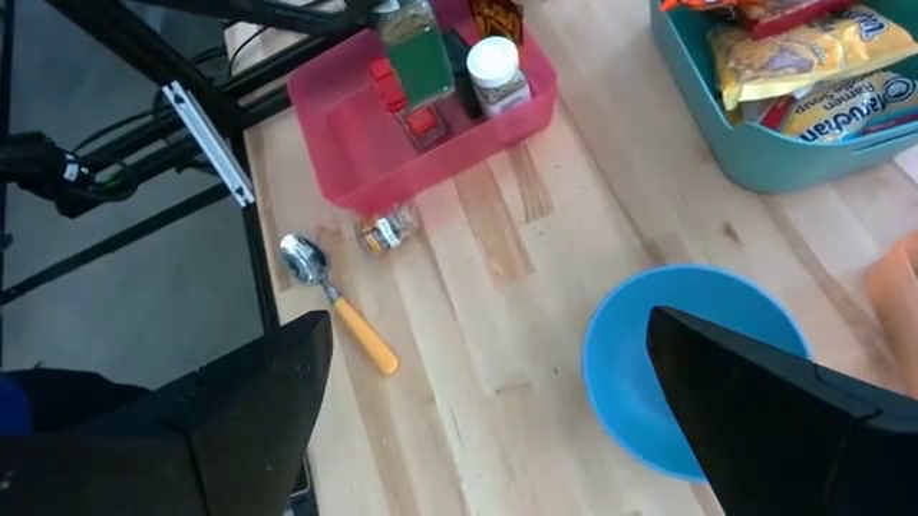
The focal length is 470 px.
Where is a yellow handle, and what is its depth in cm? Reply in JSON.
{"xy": [370, 341], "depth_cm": 46.6}
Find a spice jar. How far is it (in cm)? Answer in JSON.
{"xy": [502, 85], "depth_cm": 40.8}
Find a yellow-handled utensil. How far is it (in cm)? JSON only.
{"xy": [304, 257], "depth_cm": 49.9}
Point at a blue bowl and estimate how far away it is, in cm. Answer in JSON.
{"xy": [699, 288], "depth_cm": 36.1}
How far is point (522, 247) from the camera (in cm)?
46.1
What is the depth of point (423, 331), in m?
0.462
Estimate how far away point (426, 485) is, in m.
0.418
